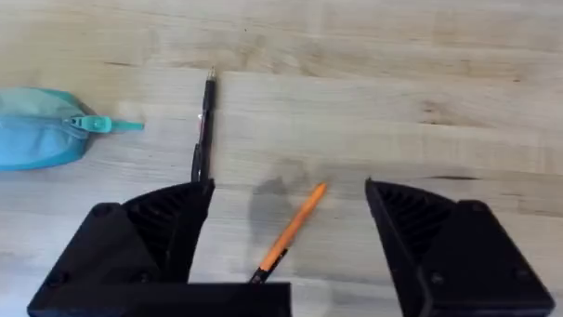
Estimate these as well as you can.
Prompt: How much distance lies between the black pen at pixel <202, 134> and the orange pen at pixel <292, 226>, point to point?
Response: ~14.2cm

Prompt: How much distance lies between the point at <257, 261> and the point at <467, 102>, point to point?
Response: ~29.3cm

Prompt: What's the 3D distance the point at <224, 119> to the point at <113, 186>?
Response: ~14.7cm

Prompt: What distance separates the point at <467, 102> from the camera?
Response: ~37.6cm

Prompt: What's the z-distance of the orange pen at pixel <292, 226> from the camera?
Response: ~36.9cm

